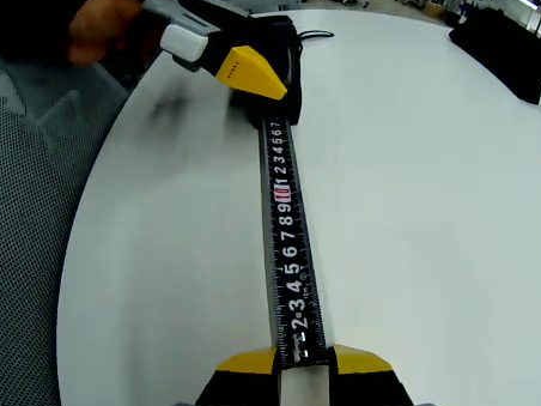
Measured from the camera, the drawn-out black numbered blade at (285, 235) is 142 millimetres away.
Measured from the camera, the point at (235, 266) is 147 millimetres away.
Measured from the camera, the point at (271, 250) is 139 millimetres away.
